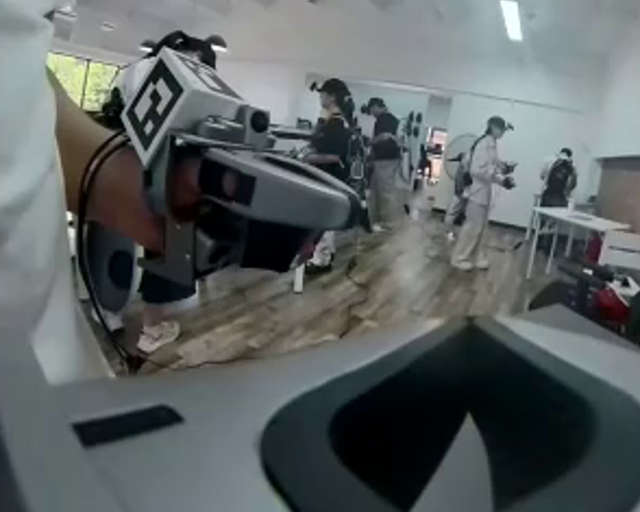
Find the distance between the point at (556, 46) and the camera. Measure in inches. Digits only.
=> 126
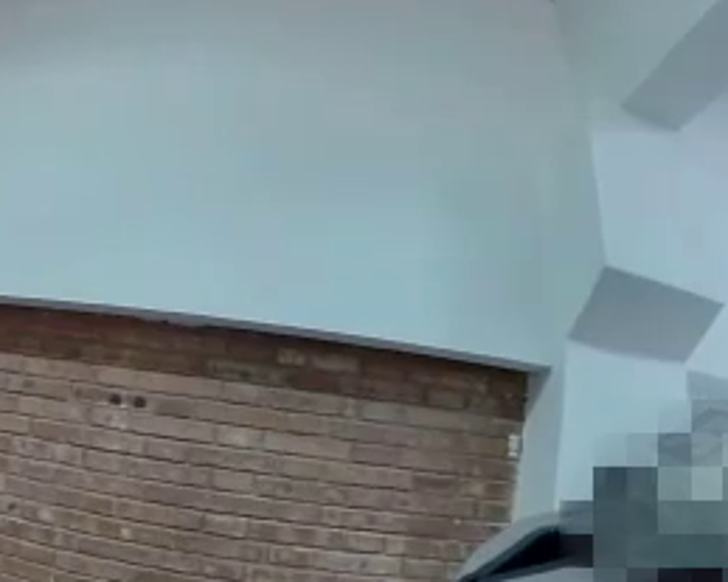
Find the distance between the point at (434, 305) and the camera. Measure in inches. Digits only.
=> 41
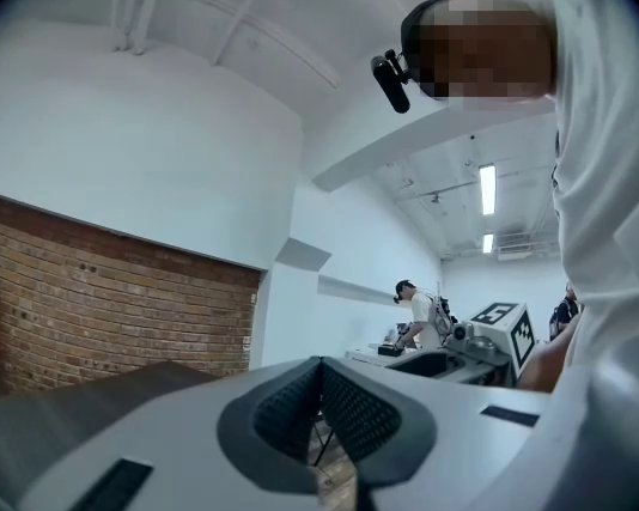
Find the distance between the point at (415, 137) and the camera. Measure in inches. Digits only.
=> 33
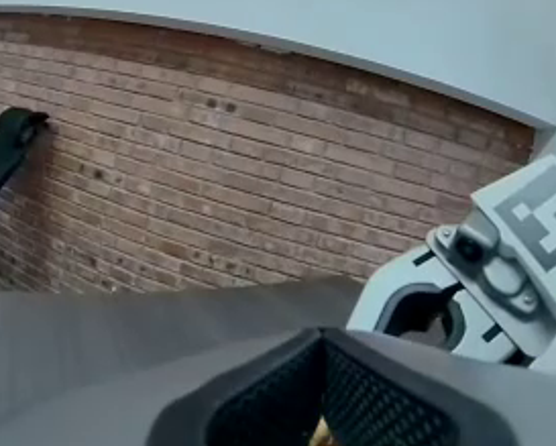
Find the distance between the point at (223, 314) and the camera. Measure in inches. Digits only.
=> 24
